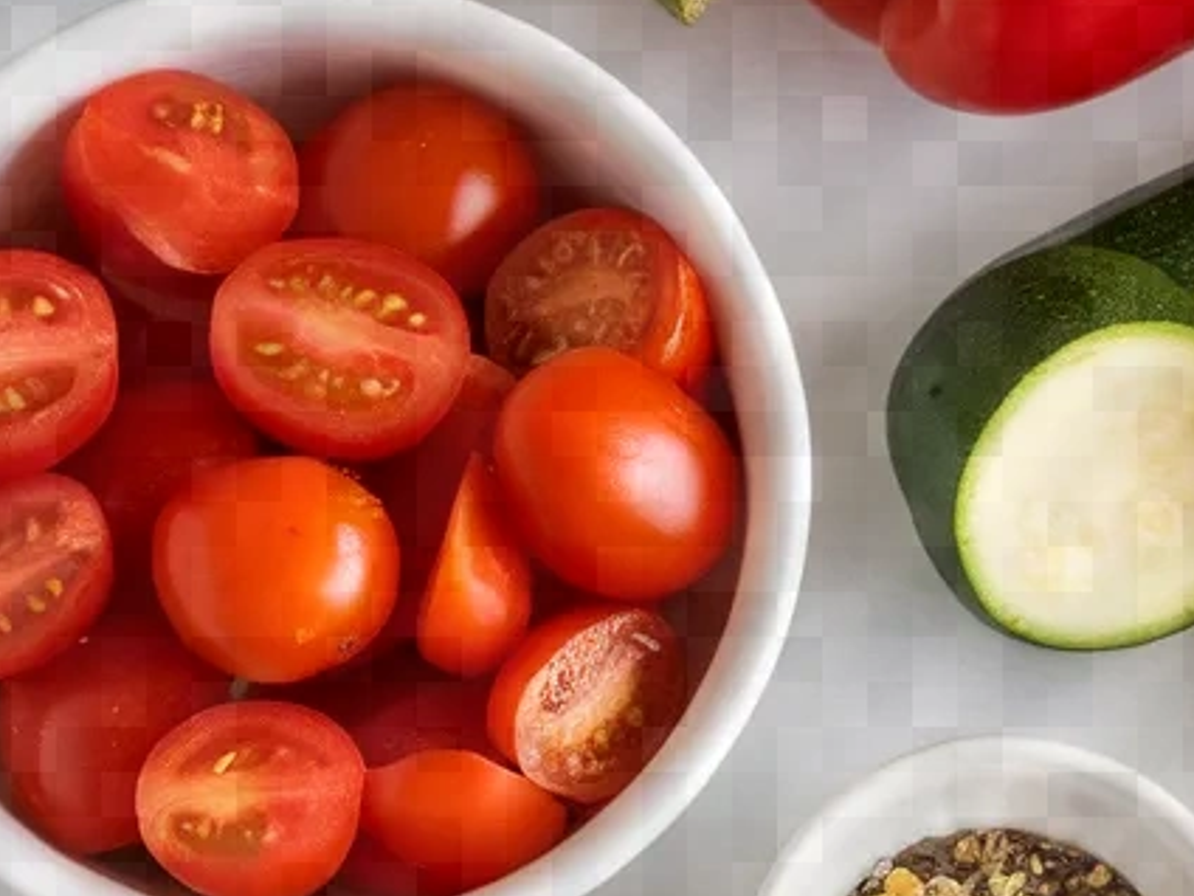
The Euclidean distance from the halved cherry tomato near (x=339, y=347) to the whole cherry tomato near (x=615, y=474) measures 3.2 cm.
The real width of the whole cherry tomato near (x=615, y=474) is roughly 2.7 cm.
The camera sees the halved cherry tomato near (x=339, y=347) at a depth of 43.4 cm.
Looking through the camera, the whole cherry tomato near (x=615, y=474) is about 43.1 cm away.
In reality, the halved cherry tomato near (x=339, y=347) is 2.6 cm wide.
